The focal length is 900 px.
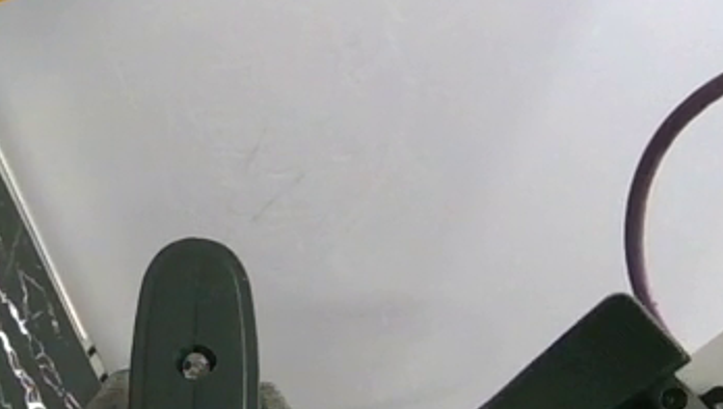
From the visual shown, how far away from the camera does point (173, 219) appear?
819mm

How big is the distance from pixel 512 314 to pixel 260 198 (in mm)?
247

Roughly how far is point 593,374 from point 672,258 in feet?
2.039

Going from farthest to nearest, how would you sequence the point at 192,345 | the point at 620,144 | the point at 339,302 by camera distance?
the point at 339,302 → the point at 620,144 → the point at 192,345

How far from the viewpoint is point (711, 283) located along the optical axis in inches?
31.98

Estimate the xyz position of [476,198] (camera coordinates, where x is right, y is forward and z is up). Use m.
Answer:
(0.094, 0.798, 0.004)

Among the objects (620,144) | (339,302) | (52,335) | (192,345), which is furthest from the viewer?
(339,302)

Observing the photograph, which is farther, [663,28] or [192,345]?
[663,28]

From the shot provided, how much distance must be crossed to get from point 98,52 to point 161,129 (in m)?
0.086

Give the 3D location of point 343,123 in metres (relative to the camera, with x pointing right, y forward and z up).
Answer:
(-0.018, 0.785, 0.068)

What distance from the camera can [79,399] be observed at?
738 mm

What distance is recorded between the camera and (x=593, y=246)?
80.6 centimetres

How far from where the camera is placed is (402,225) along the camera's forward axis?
0.808 m

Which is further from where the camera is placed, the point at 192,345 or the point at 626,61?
the point at 626,61

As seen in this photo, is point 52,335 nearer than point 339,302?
Yes

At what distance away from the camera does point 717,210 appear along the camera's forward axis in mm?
793

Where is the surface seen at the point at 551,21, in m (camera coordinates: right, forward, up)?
(0.144, 0.752, 0.142)

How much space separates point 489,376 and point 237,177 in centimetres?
29.4

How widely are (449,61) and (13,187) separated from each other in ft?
1.279

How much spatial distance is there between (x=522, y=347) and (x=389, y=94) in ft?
0.851

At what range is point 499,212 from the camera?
2.630 feet

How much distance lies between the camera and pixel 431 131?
78.4 cm

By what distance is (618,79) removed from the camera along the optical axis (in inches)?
30.03
